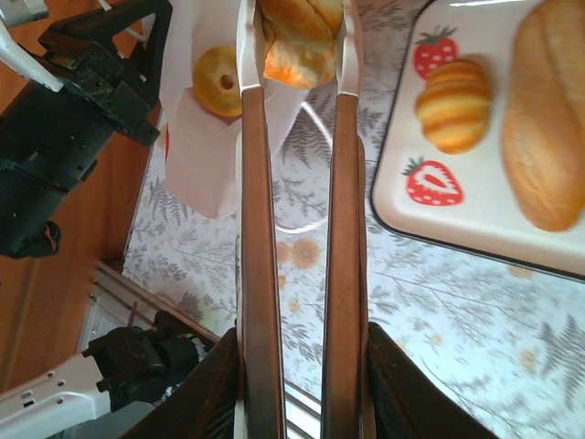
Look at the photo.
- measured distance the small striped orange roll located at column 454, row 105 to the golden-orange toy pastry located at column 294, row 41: 23 cm
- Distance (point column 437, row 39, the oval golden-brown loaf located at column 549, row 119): 16 cm
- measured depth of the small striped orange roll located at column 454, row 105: 32 cm
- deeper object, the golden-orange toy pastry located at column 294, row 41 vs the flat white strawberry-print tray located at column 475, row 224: the flat white strawberry-print tray
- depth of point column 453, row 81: 33 cm
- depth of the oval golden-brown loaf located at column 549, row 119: 27 cm
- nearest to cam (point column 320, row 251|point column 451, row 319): point column 451, row 319
